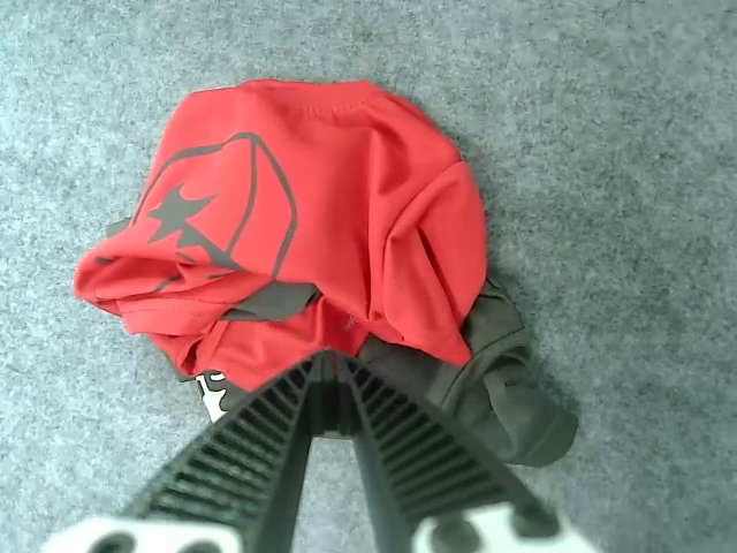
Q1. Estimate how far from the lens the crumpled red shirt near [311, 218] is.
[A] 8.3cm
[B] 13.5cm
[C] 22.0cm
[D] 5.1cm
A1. [C]

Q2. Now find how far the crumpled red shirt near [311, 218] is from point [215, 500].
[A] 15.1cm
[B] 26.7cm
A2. [A]

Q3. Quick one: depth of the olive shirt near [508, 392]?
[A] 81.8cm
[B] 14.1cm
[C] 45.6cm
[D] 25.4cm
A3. [D]

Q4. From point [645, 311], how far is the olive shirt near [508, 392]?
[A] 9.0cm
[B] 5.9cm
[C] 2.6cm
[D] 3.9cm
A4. [A]

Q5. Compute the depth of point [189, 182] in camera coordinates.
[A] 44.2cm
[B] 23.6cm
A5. [B]

